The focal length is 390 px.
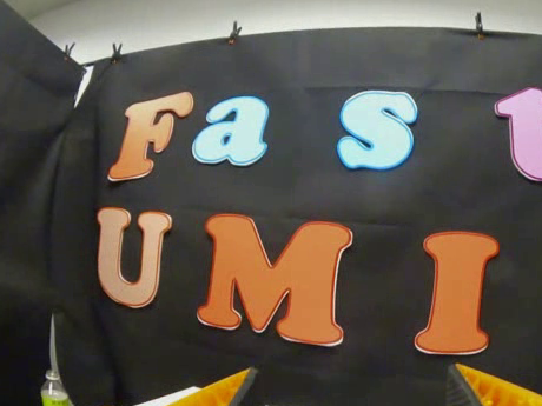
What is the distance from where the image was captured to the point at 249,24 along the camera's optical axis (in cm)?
114.9

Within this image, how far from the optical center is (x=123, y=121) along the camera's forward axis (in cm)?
104.2

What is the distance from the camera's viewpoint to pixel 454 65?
779 millimetres

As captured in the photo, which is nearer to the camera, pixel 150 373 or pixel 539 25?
pixel 150 373

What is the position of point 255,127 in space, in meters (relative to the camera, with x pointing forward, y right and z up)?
(0.875, -0.042, 0.201)

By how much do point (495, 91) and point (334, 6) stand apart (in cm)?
106.1

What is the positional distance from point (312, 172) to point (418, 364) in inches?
19.39

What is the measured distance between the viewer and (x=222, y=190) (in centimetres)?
84.9

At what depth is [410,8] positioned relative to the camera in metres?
1.37

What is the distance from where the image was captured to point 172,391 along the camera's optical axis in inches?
29.97

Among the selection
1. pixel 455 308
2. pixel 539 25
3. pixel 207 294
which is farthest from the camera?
pixel 539 25

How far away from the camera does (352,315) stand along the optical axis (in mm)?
671

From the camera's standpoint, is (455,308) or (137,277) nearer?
(455,308)

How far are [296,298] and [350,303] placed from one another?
10.7 cm

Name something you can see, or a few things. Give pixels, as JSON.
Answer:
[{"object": "bottle", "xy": [55, 405]}]

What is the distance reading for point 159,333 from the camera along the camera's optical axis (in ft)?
2.65

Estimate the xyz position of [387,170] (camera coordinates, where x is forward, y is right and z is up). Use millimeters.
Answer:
(736, 235, 77)

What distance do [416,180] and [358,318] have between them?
33.1 cm
